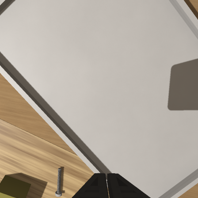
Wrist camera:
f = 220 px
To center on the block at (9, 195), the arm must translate left.
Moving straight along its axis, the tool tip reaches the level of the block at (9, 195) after 83 millimeters.
